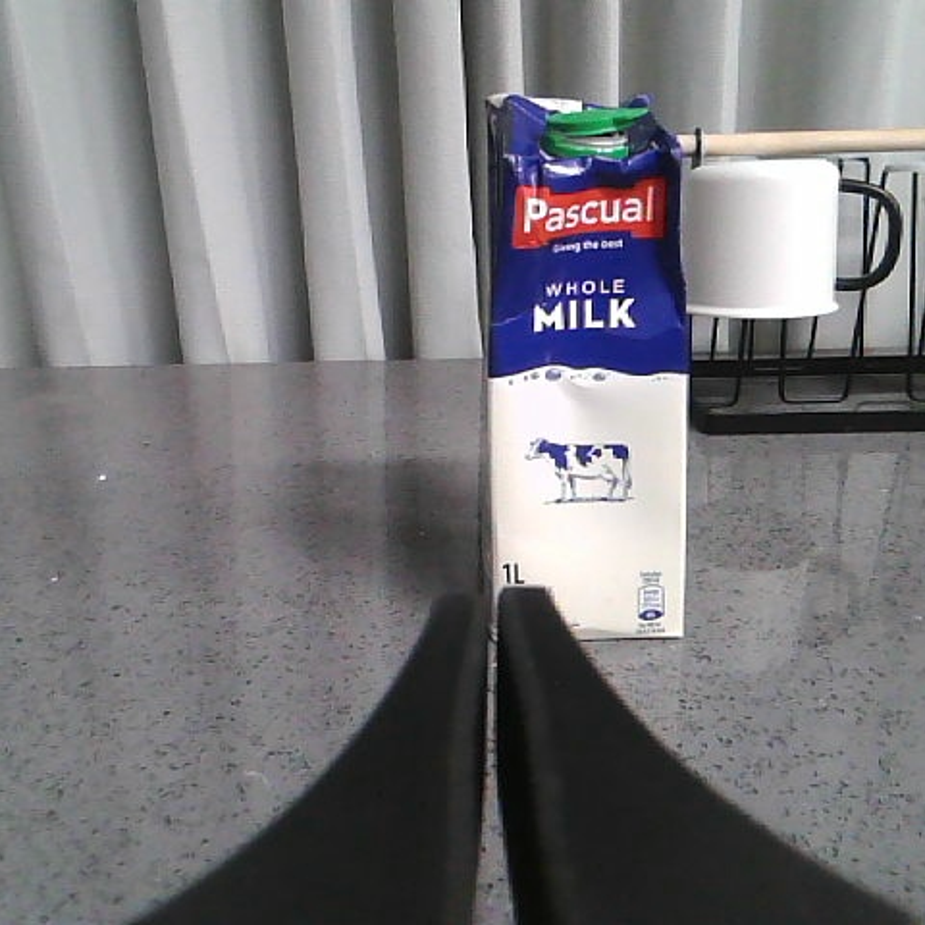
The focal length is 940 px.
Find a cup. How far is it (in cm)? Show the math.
Pixel: (760, 232)
Edge pixels: (792, 160), (792, 317)
Span in the image = 317 - 160 = 157 px
Actual span ≈ 8.7 cm
Depth = focal length * actual span / span in the image = 940 * 8.7 / 157 = 52.1 cm
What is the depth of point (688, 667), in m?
0.346
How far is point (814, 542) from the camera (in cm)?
44.4
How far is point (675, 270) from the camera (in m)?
0.325
